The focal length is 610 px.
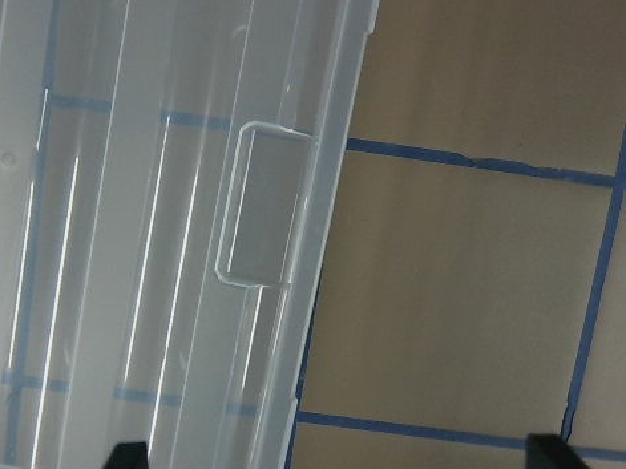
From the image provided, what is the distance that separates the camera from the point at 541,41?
49.5 cm

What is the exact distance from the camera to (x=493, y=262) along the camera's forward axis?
1.711 feet

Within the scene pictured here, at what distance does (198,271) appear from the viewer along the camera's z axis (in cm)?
51.3

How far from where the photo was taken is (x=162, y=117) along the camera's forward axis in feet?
1.614

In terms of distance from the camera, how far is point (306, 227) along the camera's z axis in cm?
33.9

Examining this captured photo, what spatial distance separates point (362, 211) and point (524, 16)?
0.661 ft

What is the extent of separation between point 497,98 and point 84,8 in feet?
1.107

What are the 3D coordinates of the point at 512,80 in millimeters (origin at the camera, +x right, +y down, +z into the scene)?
(161, -124, 499)

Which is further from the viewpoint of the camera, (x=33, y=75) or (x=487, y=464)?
(x=487, y=464)

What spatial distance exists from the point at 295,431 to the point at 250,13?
35.2cm

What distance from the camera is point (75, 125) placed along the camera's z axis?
0.490m

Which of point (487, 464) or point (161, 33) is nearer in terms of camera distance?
point (161, 33)

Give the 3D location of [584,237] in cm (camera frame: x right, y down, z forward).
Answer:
(22.7, 0.2, 52.1)

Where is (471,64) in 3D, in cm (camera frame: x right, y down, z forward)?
(12.7, -13.7, 49.6)

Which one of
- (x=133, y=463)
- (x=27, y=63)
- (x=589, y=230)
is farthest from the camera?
(x=589, y=230)

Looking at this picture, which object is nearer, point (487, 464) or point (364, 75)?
point (364, 75)

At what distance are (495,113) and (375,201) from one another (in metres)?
0.120

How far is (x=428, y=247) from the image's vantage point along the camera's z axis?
0.518 meters

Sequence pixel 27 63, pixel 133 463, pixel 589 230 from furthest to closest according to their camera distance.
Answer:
pixel 589 230
pixel 27 63
pixel 133 463

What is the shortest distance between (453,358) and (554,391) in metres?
0.094

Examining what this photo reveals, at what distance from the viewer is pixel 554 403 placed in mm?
543

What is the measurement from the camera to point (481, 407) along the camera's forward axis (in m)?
0.541

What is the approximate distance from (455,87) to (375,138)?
0.076 meters
